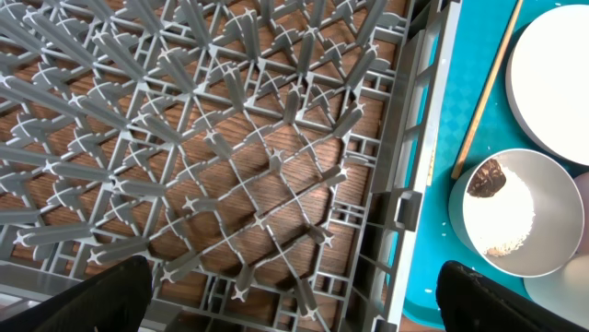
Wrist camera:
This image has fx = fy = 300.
Q: For the slowest grab of the dish rack at <111, 41>, should the gripper parked at the left or right edge of the picture be used?
A: right
Q: Suppose the teal tray at <485, 15> moved straight down the image without any sideways drift. Would it end up in the left half of the frame?
A: no
Q: Suppose a toy car drives from the dish rack at <111, 41> straight to the photo's right side. Does it have to cross the middle of the photo?
A: yes
